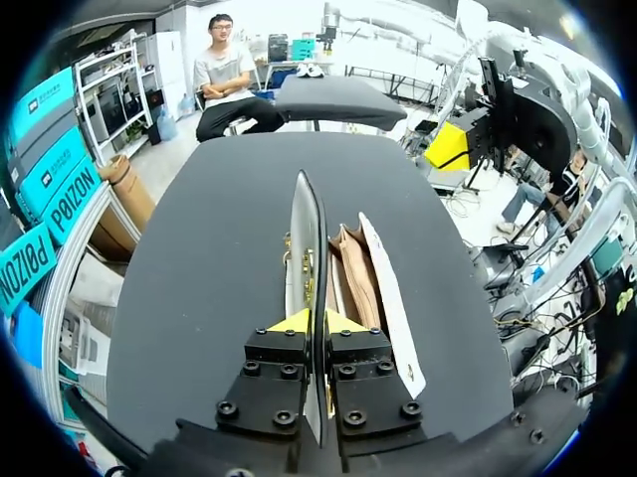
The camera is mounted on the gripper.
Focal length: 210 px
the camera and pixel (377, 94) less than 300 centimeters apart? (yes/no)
yes

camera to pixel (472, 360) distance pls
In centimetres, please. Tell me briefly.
Estimated at 22.7 centimeters.

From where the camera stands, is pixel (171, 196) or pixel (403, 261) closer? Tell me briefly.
Pixel (403, 261).

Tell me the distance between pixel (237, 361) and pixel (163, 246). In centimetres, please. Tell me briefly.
Approximately 26.8 centimeters.

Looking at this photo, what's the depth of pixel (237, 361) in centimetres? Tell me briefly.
It's 23.0 centimeters away.

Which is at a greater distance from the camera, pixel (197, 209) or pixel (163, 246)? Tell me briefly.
Pixel (197, 209) sits farther back.

